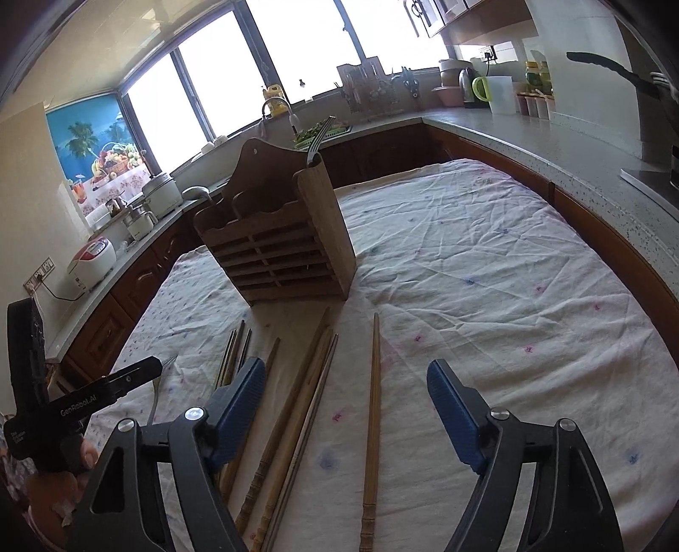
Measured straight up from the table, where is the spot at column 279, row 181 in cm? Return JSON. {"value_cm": 12}
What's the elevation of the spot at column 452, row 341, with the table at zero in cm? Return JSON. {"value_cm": 0}
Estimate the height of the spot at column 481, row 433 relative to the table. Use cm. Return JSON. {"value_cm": 9}
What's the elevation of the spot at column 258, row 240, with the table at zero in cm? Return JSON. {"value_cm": 9}
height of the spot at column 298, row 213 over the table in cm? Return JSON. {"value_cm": 10}
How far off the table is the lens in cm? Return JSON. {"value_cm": 18}
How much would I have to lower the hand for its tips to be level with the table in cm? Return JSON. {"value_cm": 7}
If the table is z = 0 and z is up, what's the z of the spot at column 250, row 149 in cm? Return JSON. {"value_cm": 17}
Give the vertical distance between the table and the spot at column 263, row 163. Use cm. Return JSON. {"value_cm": 15}
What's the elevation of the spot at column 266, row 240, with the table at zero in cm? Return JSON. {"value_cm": 9}
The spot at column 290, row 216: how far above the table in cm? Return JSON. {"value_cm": 10}
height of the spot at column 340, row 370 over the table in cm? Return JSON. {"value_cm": 0}
